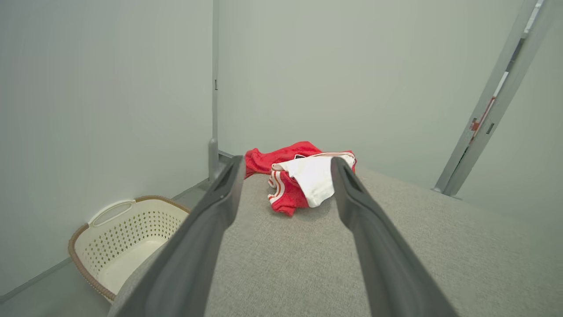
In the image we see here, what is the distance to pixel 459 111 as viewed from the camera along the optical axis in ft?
2.123

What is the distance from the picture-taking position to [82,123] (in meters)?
0.438

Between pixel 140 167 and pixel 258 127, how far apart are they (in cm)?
50.7

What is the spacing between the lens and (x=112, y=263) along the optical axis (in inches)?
22.30

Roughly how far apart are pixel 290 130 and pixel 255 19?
448mm

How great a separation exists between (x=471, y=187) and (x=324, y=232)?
0.695 metres

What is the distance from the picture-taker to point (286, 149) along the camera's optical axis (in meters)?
0.512

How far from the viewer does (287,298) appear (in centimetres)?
22.8

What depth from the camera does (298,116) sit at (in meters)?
0.878

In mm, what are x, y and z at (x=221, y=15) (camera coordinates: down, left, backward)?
(-557, 243, -867)

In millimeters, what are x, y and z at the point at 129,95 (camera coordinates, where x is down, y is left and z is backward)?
(-134, 364, -507)

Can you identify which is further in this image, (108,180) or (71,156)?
(108,180)

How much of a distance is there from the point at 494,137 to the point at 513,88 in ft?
0.479

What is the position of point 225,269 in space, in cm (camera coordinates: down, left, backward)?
(13.9, 6.5, -25.2)

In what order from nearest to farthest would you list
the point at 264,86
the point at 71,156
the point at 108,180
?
the point at 71,156
the point at 108,180
the point at 264,86

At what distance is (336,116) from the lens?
0.814m

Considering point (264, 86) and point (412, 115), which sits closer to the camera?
point (412, 115)

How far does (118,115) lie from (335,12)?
0.705m

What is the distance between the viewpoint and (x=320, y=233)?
0.309 meters

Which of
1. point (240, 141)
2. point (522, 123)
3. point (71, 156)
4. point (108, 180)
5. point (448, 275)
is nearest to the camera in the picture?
point (448, 275)

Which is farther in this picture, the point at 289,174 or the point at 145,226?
the point at 145,226

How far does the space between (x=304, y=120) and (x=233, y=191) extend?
0.811 meters

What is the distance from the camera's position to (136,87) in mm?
514
